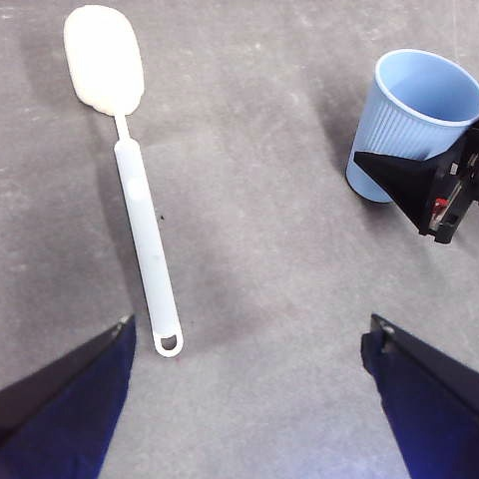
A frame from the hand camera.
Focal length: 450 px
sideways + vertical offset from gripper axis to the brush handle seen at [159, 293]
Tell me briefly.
You'd move 65 mm to the left and 74 mm down.
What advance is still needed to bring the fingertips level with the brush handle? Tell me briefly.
Roughly 167 mm.
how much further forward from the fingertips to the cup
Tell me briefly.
Roughly 270 mm.
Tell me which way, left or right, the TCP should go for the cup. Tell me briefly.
Right.
